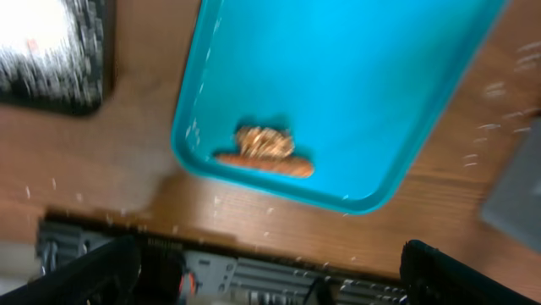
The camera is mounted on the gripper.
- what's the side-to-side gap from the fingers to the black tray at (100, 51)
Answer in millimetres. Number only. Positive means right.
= -174
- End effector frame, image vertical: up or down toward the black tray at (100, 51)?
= up
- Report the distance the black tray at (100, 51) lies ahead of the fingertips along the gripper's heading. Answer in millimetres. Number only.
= 223
